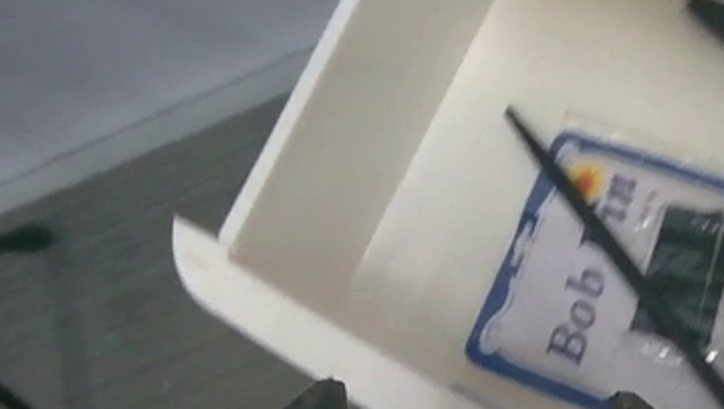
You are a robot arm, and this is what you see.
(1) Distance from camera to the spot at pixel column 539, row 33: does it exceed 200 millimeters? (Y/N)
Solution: Y
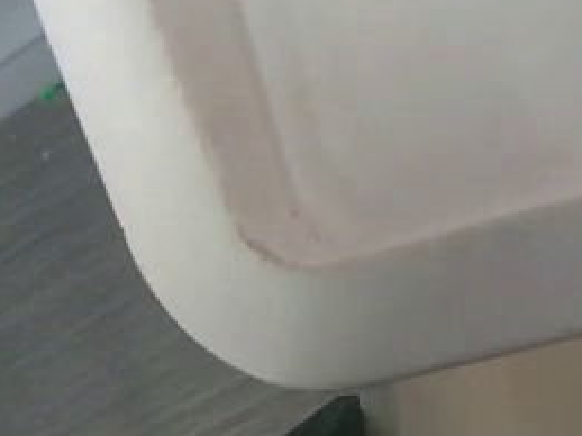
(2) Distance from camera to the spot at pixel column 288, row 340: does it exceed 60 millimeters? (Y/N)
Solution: Y
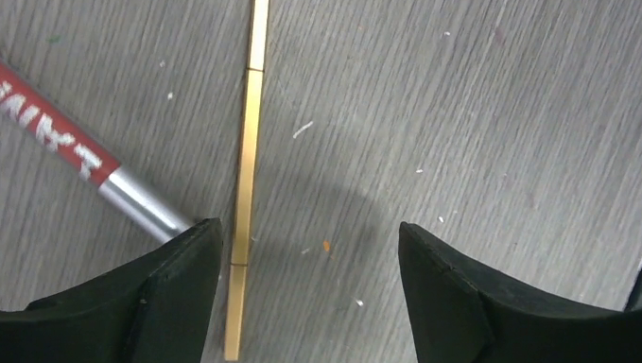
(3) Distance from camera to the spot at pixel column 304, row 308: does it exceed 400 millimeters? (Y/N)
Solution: N
